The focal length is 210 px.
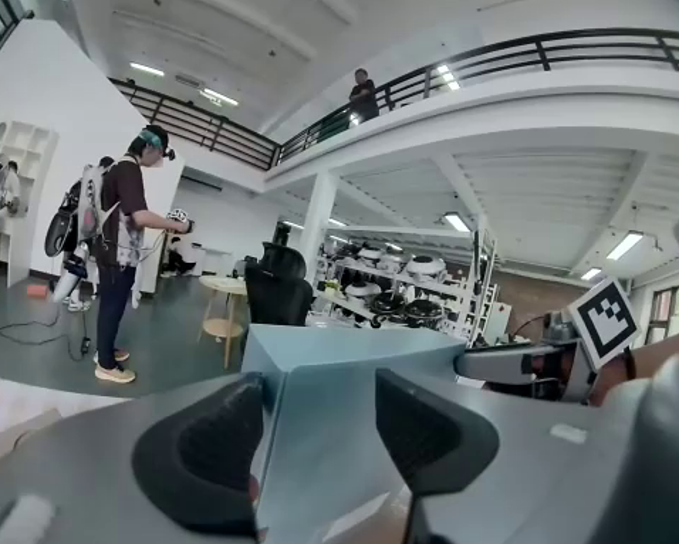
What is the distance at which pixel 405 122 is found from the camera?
184.5 centimetres

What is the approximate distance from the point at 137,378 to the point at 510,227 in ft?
18.10

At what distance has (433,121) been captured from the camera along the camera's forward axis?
1646 millimetres

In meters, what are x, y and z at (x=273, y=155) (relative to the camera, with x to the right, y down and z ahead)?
(-1.600, -2.892, 4.720)

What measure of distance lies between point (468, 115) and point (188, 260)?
5.57 meters

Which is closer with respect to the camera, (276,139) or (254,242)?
(254,242)

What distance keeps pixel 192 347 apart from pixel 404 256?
2236mm

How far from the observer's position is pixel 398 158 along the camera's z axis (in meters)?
2.10

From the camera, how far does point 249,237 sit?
5492mm

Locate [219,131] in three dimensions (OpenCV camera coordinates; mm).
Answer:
(-2575, -3089, 3725)

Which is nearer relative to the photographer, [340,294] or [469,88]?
[469,88]

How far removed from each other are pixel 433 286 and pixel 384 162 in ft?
4.96

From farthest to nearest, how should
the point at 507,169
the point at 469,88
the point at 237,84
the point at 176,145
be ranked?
the point at 237,84, the point at 176,145, the point at 507,169, the point at 469,88

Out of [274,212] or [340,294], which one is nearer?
[340,294]

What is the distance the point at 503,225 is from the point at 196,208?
6603 millimetres

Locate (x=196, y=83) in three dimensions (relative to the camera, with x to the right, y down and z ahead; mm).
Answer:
(-4326, -5918, 4433)

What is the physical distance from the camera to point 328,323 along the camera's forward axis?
2.84m

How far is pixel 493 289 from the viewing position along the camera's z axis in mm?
5413

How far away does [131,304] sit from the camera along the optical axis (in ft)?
6.49

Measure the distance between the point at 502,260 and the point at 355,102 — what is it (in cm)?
556.3

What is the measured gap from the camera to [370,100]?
2.72 metres

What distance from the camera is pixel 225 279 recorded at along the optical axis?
6.087 feet

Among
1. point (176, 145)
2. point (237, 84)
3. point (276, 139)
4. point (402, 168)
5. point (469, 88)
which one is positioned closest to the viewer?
point (469, 88)
